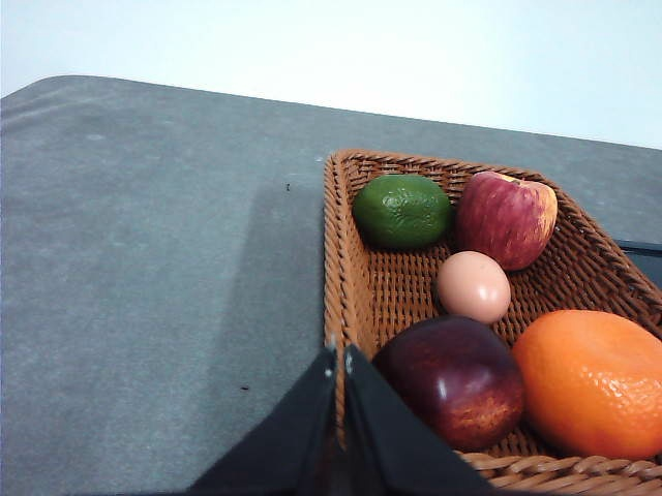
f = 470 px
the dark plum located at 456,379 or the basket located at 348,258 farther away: basket
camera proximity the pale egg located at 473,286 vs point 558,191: pale egg located at 473,286
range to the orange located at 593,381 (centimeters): 20.5
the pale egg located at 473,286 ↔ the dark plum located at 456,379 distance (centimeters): 10.3
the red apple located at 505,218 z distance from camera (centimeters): 32.9
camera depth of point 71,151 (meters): 0.465
